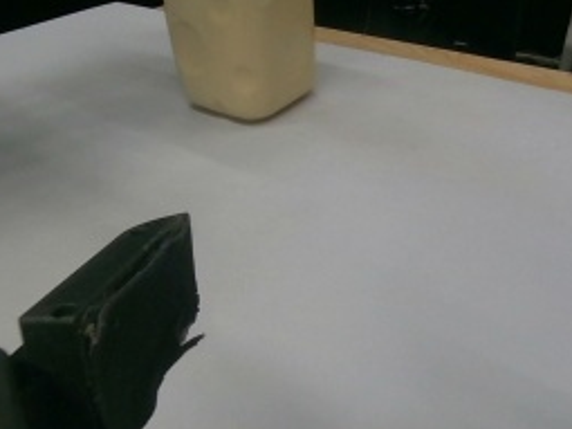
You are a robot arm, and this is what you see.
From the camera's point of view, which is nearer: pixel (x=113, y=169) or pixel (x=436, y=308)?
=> Pretty sure it's pixel (x=436, y=308).
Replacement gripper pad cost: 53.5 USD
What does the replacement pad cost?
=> 53.5 USD
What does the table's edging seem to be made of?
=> It seems to be made of light wood.
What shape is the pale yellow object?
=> Squarish with rounded corners
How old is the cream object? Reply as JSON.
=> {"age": null, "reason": "The photo can't show how old it is."}
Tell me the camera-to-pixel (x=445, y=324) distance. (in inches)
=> Its depth is about 7.7in.
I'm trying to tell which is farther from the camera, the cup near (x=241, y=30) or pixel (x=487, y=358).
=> I'd go with the cup near (x=241, y=30).
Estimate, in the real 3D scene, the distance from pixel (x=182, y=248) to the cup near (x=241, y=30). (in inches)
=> ~9.9in
